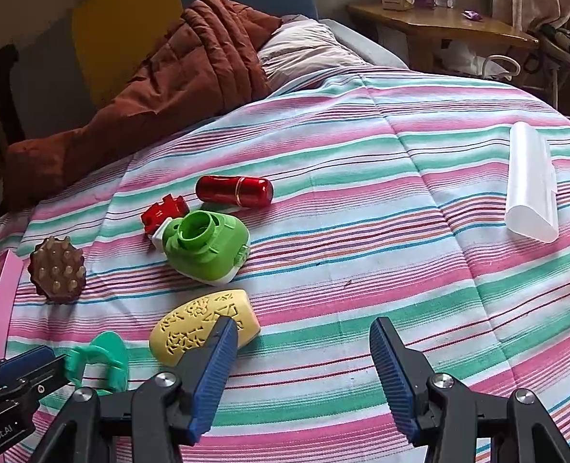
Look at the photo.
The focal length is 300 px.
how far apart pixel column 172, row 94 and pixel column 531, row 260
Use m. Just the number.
0.461
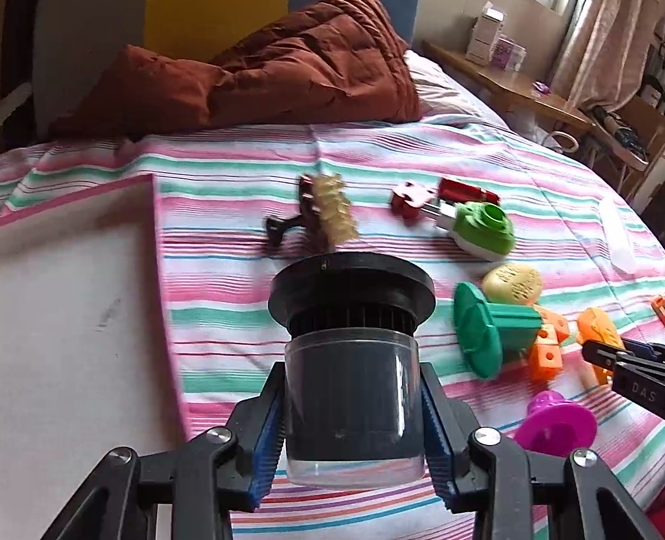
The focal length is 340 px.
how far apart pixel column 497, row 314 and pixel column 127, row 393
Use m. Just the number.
0.234
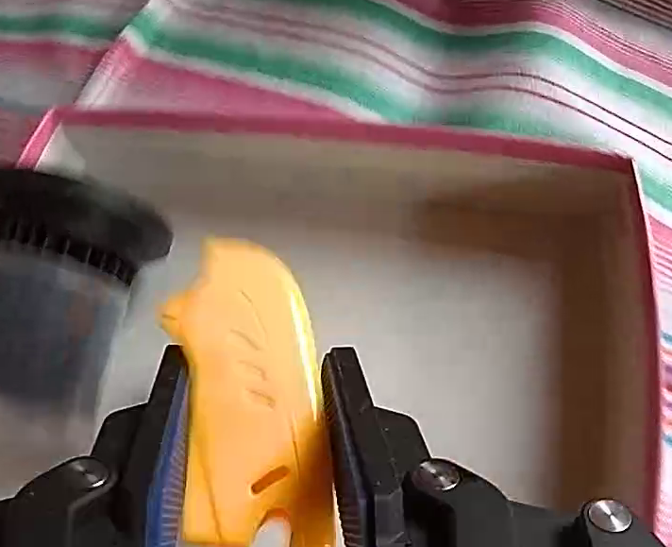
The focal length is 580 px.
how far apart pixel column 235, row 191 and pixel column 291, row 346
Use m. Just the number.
0.086
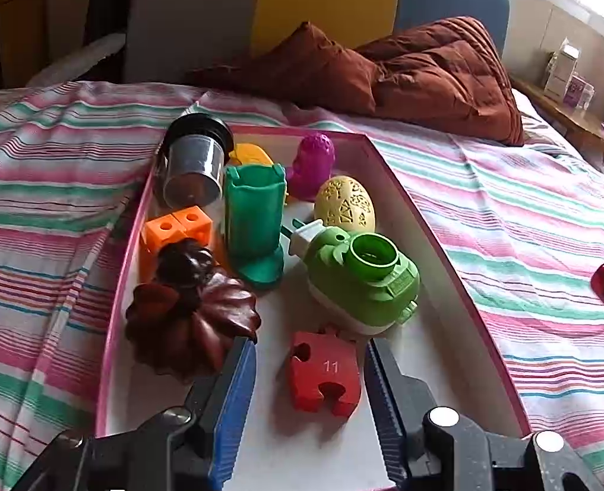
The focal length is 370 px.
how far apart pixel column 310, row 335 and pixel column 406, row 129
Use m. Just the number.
0.382
